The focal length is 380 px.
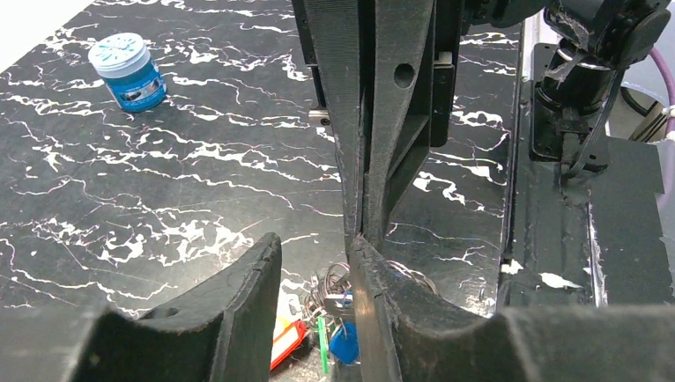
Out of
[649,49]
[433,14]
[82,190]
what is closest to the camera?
[433,14]

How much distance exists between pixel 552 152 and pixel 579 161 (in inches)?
1.40

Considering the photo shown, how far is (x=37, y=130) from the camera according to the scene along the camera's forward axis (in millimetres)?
455

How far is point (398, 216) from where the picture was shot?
0.356m

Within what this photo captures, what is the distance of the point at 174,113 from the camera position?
0.461 metres

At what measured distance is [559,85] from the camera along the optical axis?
1.332 feet

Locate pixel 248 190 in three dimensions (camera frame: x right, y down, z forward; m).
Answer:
(-0.090, 0.000, 0.383)

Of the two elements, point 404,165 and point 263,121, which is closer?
point 404,165

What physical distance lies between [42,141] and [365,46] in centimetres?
46.8

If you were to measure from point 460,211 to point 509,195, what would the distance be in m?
0.053

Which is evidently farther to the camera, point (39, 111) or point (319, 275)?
point (39, 111)

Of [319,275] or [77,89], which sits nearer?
[319,275]

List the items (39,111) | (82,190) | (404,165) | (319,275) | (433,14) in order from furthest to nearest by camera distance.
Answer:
1. (39,111)
2. (82,190)
3. (319,275)
4. (404,165)
5. (433,14)

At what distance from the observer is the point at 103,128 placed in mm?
450

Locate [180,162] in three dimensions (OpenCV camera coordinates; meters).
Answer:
(-0.173, -0.031, 0.410)

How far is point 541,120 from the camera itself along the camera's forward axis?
1.361ft

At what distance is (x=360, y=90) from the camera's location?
15.8 cm

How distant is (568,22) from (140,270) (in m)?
0.448

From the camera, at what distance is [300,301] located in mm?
310

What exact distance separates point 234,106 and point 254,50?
118 mm

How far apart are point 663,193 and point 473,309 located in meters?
0.221

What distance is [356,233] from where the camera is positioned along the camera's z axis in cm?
16.1

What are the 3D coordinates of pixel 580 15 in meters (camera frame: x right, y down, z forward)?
(0.212, -0.154, 0.342)
